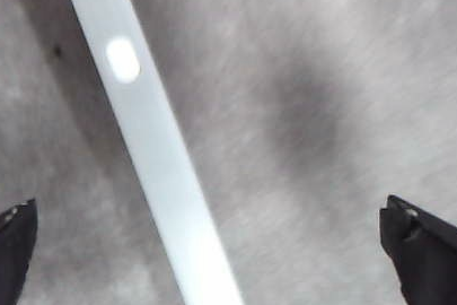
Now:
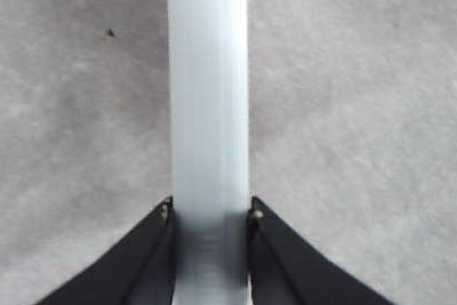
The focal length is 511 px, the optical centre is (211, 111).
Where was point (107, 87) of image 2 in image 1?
[50, 124]
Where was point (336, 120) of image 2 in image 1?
[341, 172]
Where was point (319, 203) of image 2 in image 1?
[318, 279]
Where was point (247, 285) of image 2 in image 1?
moved
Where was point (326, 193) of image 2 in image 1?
[327, 266]
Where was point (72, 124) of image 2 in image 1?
[0, 172]
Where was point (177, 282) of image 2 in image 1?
moved
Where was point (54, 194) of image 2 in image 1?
out of view
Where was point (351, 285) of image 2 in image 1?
on the gripper
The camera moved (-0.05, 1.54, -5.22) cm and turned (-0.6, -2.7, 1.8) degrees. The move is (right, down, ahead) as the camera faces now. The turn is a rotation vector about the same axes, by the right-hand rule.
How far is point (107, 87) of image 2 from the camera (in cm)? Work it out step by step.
In image 1: (50, 124)
Lens distortion: small
Without the rotation = (50, 124) rotated by (0.6, 2.7, -1.8) degrees = (77, 123)
Disparity in y = 123 - 87 = 36 px
Pixels from centre = 123 - 111 = 12 px
Depth = (focal length * move down - pixels from centre * move ahead) / disparity = (511 * 1.54 - 12 * (-5.22)) / 36 = (786.94 - (-62.64)) / 36 = 849.58 / 36 = 23.6 cm
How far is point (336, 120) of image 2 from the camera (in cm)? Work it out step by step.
In image 1: (341, 172)
Lens distortion: small
Without the rotation = (341, 172) rotated by (0.6, 2.7, -1.8) degrees = (369, 163)
Disparity in y = 163 - 120 = 43 px
Pixels from centre = 163 - 111 = 52 px
Depth = (focal length * move down - pixels from centre * move ahead) / disparity = (511 * 1.54 - 52 * (-5.22)) / 43 = (786.94 - (-271.44)) / 43 = 1058.38 / 43 = 24.6 cm
